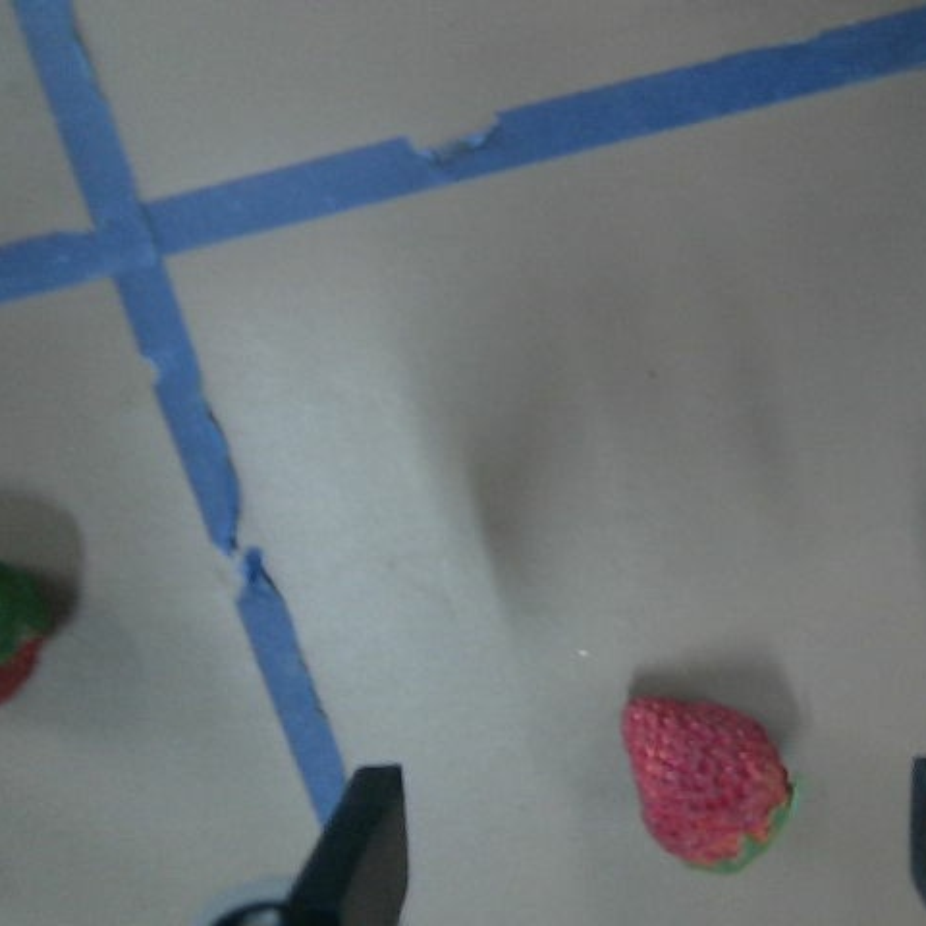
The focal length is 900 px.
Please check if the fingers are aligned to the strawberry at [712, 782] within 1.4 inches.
Yes
